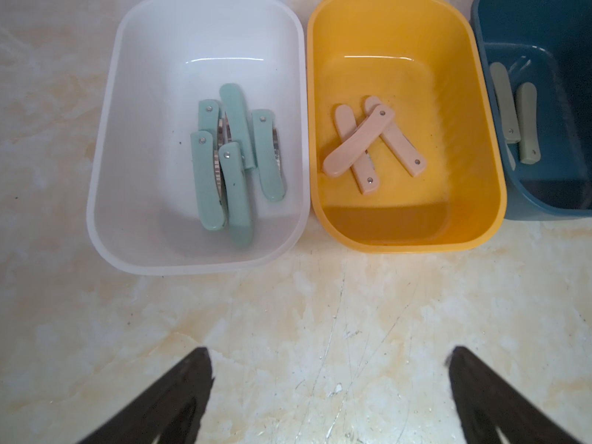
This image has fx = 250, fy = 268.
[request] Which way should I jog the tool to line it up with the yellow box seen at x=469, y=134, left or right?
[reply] right
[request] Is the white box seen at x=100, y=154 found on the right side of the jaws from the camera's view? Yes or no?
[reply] no
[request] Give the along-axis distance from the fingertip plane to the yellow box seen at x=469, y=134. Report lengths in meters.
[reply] about 0.189 meters
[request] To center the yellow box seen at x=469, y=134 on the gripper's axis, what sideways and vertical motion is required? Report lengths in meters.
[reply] 0.140 meters right, 0.048 meters up
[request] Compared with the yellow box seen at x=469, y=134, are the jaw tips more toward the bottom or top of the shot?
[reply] bottom
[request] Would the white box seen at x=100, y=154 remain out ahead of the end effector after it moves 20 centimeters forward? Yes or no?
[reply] no
